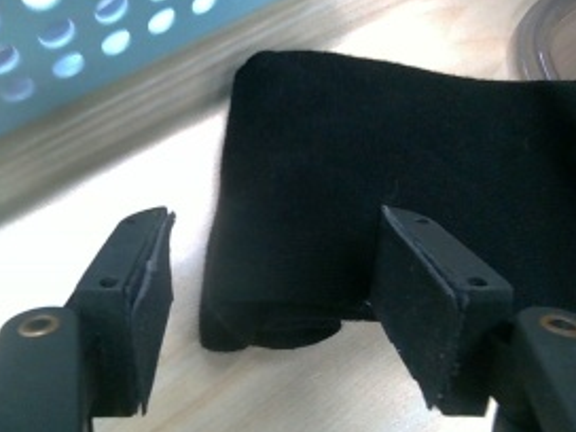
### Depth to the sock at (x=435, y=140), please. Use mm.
135

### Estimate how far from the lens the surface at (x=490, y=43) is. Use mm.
190

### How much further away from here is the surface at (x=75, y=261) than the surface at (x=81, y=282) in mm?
61

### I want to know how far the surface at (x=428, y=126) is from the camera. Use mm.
138

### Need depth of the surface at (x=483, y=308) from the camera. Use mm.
71

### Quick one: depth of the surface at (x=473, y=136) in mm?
140

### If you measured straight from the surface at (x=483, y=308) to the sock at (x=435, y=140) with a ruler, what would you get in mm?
74

